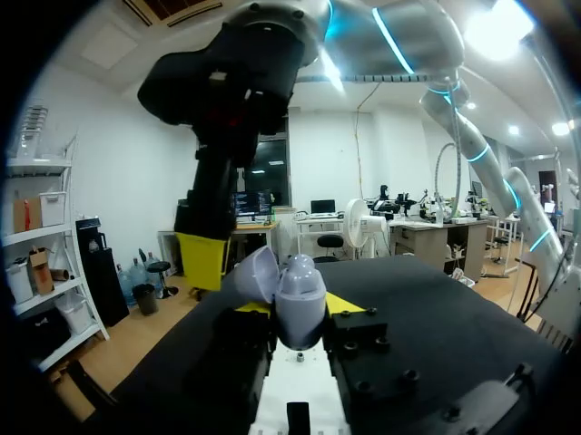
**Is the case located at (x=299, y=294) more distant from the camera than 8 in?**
no

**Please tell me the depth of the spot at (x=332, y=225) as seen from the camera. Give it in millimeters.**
Roughly 2377 mm from the viewpoint.

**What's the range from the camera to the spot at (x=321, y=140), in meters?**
Somewhere near 2.744 m.

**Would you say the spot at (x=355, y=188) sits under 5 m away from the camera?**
yes

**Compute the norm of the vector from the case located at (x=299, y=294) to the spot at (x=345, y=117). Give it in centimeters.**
Just about 320.3 cm.

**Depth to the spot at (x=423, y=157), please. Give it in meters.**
The spot at (x=423, y=157) sits about 2.397 m away.

